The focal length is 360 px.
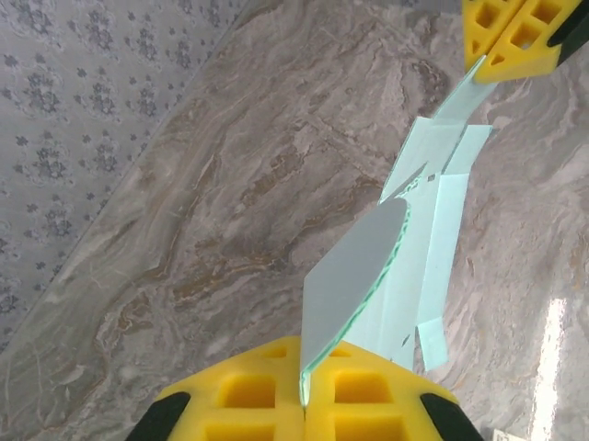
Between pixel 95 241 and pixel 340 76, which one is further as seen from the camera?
pixel 340 76

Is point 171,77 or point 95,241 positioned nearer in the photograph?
point 95,241

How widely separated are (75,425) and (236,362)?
1.521 feet

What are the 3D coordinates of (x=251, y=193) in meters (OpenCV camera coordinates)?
(-0.069, -0.040, 0.525)

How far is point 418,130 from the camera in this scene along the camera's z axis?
20.1cm

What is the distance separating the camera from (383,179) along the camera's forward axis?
1.674ft

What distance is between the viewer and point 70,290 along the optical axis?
488 millimetres

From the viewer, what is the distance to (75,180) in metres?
0.50

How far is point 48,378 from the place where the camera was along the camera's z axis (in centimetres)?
43.8

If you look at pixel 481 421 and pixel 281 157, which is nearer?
pixel 481 421

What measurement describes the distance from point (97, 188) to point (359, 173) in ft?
1.29

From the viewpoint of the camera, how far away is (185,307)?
460 mm

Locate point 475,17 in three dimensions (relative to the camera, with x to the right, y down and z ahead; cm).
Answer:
(9.1, -10.5, 18.4)

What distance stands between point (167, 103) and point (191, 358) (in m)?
0.43

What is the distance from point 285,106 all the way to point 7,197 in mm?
400

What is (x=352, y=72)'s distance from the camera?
610 mm

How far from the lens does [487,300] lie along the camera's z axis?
1.384 feet
